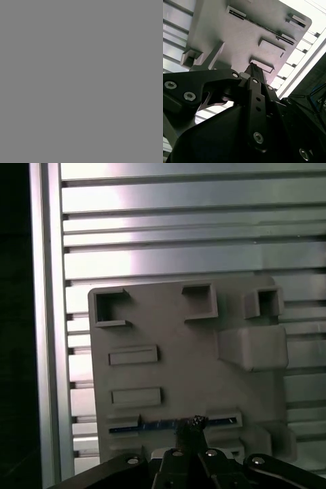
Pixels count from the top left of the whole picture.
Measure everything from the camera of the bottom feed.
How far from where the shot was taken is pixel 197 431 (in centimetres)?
14.8

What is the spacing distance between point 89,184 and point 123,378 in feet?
0.771

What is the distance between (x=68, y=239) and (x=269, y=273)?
0.794 feet

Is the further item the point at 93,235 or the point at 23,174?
the point at 23,174

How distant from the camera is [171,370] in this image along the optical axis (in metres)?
0.306

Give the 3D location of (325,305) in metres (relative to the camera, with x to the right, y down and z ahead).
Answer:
(0.195, -0.025, 0.313)

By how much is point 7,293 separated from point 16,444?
0.624m

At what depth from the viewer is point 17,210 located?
113.8 centimetres

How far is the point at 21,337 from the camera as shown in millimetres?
1124

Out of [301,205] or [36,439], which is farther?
[36,439]

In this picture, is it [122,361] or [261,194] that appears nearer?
[122,361]

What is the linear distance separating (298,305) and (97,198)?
0.271 metres

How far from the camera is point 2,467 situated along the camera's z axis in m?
1.105

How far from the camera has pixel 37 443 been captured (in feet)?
3.593

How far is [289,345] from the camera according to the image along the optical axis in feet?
1.021

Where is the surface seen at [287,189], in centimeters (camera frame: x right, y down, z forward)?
(15.1, -16.6, 31.9)

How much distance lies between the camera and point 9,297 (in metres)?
1.134
